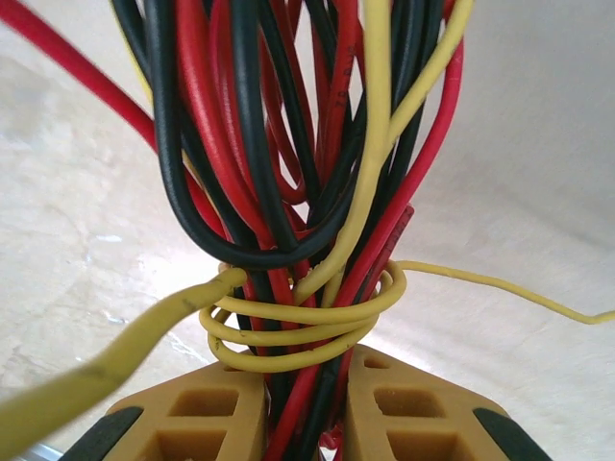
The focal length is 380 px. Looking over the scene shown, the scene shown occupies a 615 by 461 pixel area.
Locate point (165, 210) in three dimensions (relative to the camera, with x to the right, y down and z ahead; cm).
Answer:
(-7.3, -0.9, 19.8)

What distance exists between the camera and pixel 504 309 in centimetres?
17.4

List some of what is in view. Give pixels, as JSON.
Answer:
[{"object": "cables", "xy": [278, 174]}]

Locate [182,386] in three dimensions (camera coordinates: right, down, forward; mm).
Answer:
(-23, 30, 72)

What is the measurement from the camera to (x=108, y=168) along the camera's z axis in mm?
201

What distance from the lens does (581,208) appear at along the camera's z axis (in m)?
0.163

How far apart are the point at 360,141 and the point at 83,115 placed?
0.188 metres

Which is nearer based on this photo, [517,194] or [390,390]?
[390,390]

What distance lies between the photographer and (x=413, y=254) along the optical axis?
0.178 meters

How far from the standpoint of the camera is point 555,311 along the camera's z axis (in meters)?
0.170

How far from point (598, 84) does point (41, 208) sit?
28.0 cm

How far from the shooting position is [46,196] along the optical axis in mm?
211

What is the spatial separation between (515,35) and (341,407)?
6.52 inches

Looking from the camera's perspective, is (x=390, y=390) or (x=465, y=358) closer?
(x=390, y=390)

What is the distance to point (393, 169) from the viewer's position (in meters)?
0.071

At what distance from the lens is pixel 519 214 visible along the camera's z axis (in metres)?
0.167

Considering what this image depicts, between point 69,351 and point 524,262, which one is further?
point 69,351

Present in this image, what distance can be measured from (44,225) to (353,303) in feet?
0.691
